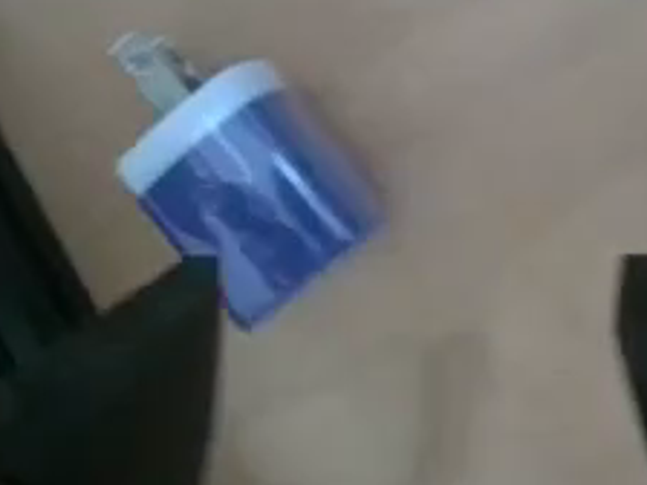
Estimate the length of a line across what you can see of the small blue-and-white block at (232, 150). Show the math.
Actual span ≈ 3.3 cm
Edges: (151, 217), (296, 98)
Apparent span = √((296 − 151)² + (217 − 98)²) = 188 px
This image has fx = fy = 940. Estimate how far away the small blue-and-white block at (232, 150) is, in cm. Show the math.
Depth = focal length × actual span ÷ apparent span = 940 × 3.3 ÷ 188 = 16.5 cm
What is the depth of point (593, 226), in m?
0.158
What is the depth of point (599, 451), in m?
0.161
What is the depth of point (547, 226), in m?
0.161
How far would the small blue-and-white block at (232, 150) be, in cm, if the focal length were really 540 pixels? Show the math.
Depth = focal length × actual span ÷ apparent span = 540 × 3.3 ÷ 188 = 9.5 cm
